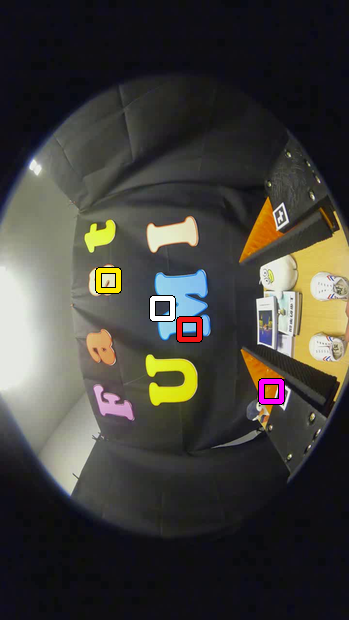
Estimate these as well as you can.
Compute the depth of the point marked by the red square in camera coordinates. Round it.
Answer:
~81 centimetres.
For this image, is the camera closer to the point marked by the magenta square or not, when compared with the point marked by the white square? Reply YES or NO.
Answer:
YES.
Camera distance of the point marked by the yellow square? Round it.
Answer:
~81 centimetres.
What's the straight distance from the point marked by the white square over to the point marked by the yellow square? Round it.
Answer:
~40 centimetres.
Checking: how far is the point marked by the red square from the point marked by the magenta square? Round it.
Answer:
~73 centimetres.
